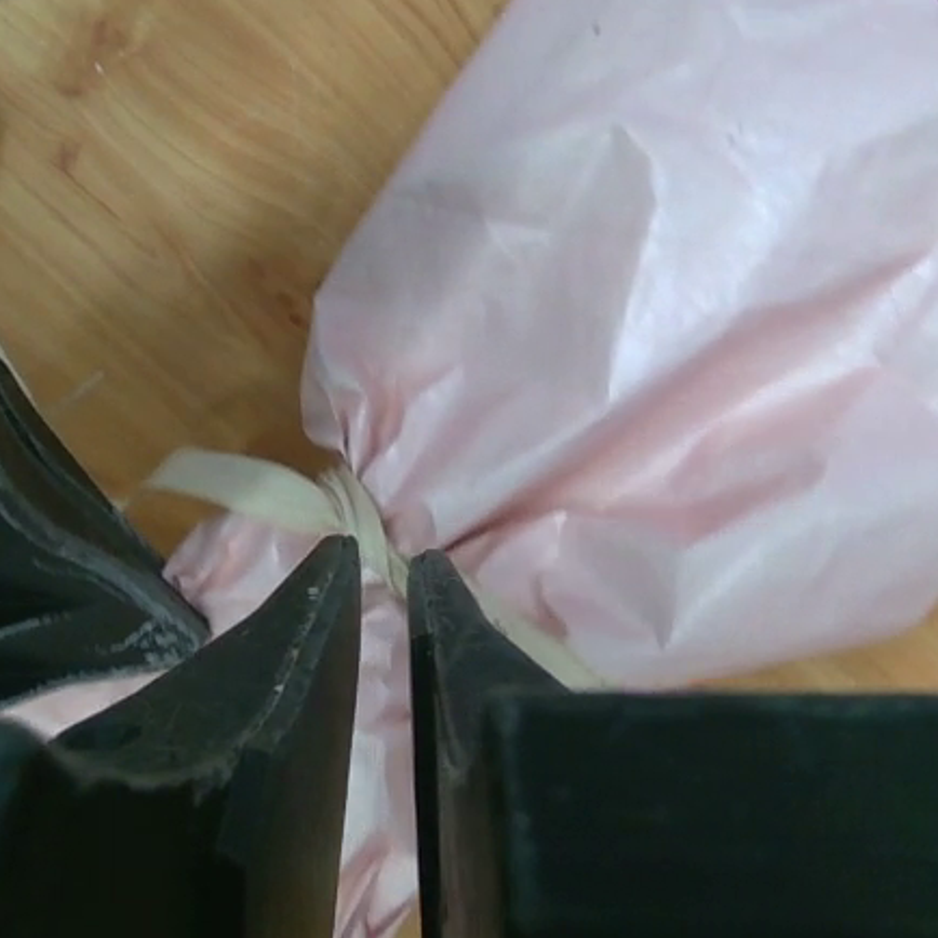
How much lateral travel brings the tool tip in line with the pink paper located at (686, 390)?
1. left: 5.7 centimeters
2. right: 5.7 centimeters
2
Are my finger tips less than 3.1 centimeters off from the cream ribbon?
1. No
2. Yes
1
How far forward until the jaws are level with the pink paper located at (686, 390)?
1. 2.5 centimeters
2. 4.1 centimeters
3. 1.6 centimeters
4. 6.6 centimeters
2
